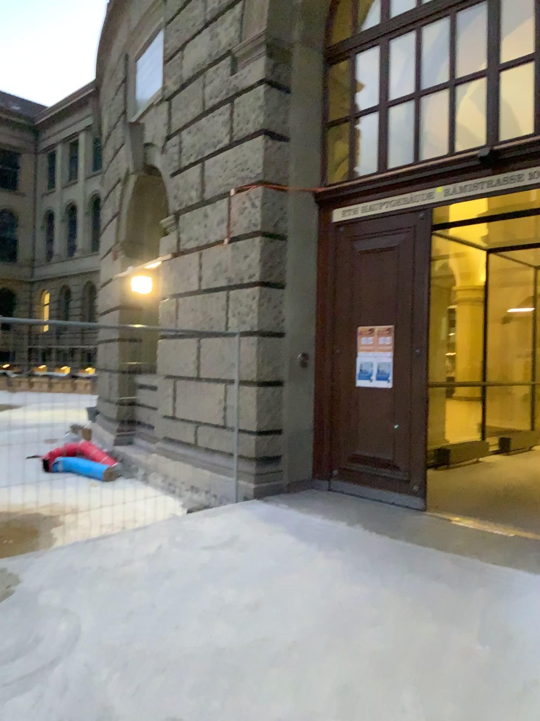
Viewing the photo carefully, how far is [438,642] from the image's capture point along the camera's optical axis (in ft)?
10.1

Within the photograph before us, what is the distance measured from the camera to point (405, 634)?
3164mm

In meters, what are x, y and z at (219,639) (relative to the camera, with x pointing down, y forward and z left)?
(1.48, 3.10, 0.26)

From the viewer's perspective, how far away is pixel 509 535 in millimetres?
4770

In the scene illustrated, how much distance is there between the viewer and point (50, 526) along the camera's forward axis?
14.8 feet

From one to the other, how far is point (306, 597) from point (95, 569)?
143 cm

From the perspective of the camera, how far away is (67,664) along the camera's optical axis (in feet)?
9.22

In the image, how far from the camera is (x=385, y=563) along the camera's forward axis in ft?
13.5

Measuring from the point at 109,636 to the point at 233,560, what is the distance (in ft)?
3.82

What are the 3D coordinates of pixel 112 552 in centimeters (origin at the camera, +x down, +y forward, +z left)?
(141, 422, 110)

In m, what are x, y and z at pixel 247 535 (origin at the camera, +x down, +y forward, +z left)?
(1.39, 4.55, 0.16)

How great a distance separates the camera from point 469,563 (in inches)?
164

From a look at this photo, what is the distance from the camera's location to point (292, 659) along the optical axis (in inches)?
113

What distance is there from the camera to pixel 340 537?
14.9ft
